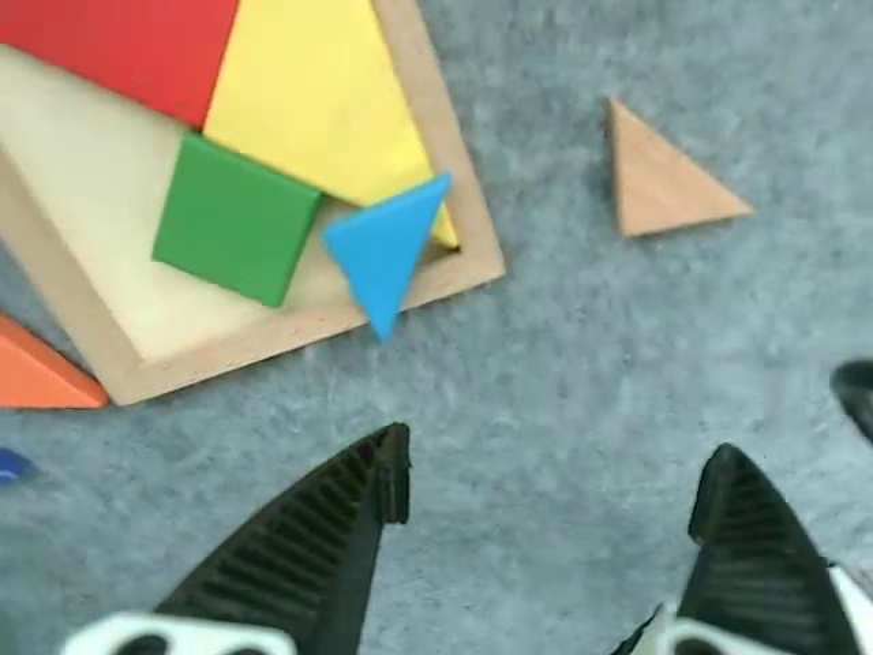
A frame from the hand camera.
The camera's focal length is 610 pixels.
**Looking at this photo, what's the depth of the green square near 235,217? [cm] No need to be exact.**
~16 cm

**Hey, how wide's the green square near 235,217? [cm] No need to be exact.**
~3 cm

